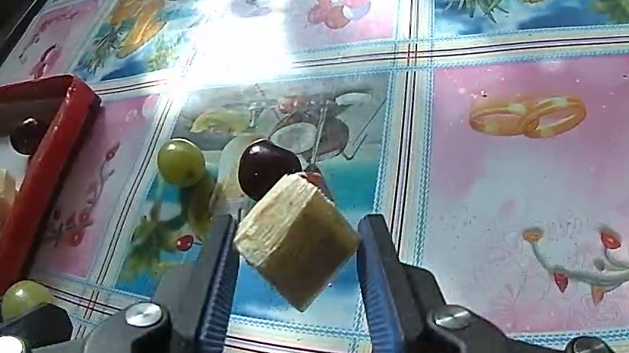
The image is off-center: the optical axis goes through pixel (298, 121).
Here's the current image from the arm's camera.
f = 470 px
Could you estimate the x, y, z coordinates of the pale yellow cut fruit chunk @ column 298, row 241 relative to the camera? I'd like them in meters, and the axes are x right, y down, z forward.
Answer:
(0.001, 0.030, 0.108)
